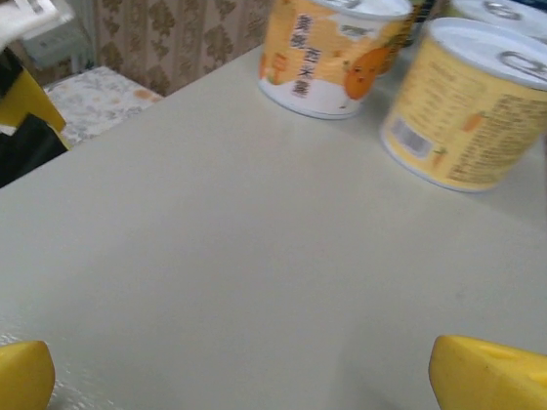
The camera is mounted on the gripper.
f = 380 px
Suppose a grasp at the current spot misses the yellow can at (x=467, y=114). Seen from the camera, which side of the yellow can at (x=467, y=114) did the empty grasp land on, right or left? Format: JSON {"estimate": "left"}
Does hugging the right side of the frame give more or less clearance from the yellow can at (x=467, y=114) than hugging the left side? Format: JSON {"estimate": "less"}
